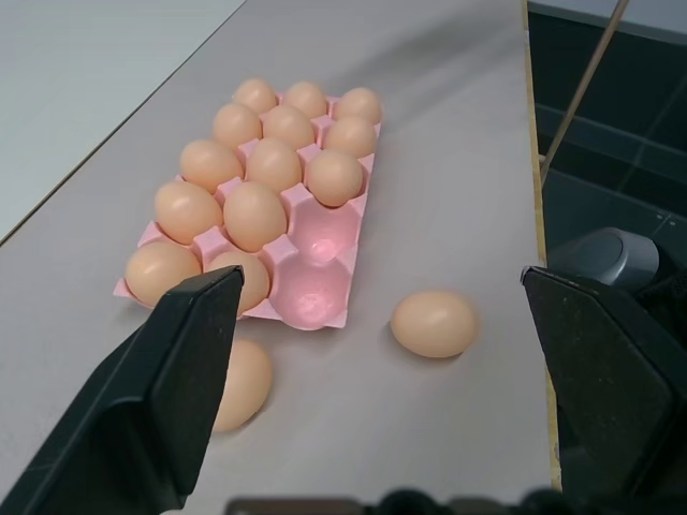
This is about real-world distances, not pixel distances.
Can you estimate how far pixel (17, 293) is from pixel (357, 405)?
0.225 m
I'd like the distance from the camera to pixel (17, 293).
0.264 m
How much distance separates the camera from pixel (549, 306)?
0.093 m
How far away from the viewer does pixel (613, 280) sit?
0.419 m
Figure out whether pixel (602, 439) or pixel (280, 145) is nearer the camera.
Pixel (602, 439)
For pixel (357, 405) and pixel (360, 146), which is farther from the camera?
Pixel (360, 146)
